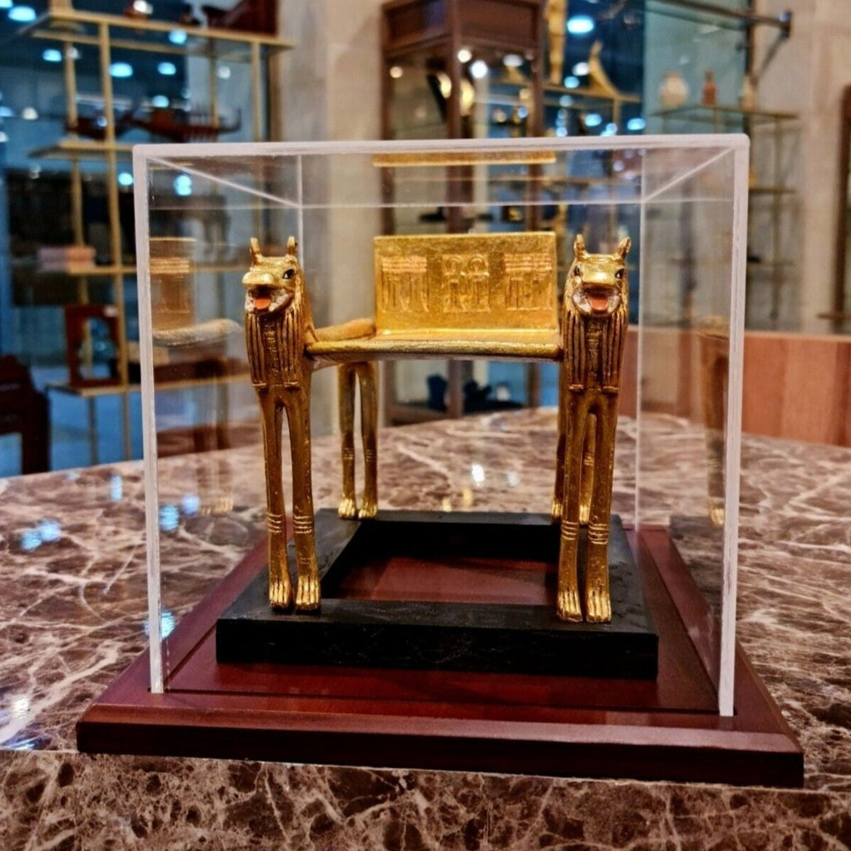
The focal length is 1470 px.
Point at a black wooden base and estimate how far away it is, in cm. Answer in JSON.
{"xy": [445, 602], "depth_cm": 51.8}
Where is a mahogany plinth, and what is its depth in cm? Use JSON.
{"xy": [464, 707], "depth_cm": 46.6}
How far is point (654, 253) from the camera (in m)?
0.659
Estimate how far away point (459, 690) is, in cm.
47.8
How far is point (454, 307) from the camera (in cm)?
60.0
